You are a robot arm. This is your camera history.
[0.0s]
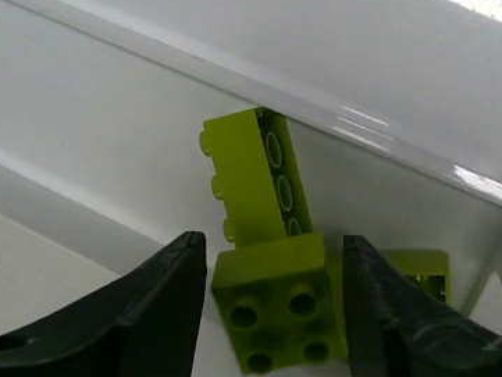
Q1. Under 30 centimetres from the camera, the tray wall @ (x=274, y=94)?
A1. yes

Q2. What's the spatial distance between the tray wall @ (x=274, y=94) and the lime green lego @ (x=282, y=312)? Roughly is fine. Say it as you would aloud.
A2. nine centimetres

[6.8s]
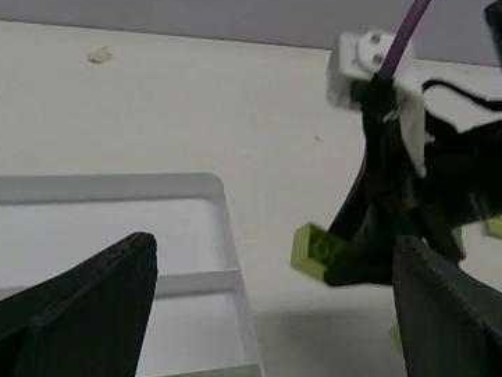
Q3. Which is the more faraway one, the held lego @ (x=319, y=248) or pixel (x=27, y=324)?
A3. the held lego @ (x=319, y=248)

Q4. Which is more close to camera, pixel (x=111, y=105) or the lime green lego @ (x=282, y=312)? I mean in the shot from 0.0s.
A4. the lime green lego @ (x=282, y=312)

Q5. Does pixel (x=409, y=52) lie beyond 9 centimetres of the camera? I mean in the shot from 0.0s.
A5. yes

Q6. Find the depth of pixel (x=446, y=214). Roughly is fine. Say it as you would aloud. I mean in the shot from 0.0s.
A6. nineteen centimetres

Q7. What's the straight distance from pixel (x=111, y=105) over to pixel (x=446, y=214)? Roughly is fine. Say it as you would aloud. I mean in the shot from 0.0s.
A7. fourteen centimetres

